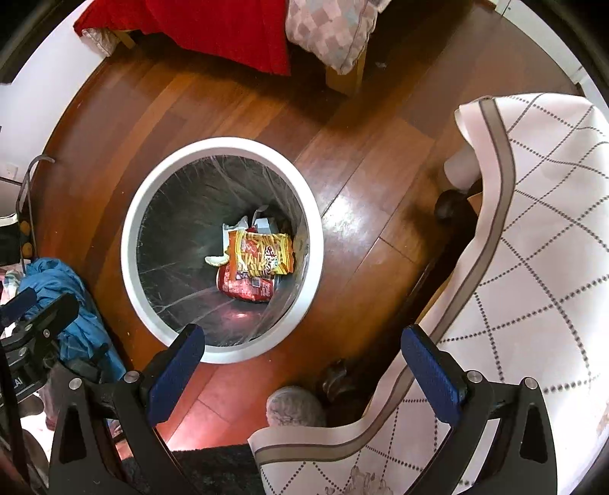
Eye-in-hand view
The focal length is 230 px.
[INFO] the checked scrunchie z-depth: no checked scrunchie visible
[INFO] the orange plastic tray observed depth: orange plastic tray not visible
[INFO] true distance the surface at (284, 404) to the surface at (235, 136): 24.0 inches
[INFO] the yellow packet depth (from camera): 14.3 inches
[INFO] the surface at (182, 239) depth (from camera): 13.1 inches
